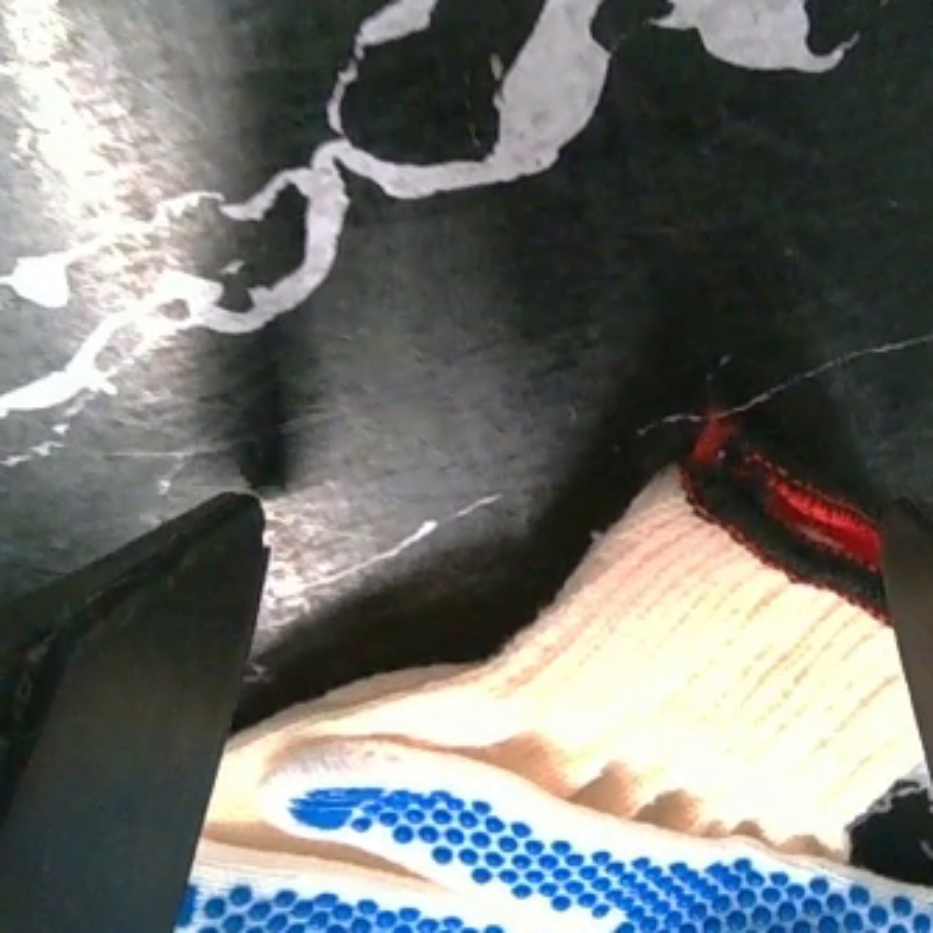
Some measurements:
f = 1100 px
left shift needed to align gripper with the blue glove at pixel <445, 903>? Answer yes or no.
Yes
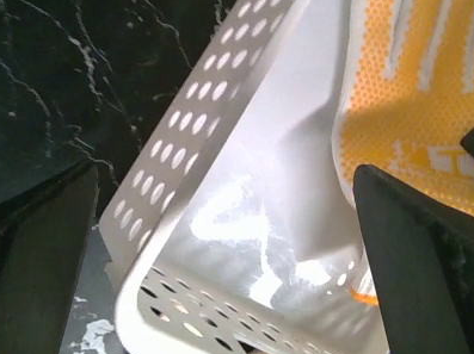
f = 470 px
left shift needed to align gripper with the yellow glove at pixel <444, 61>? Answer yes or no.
No
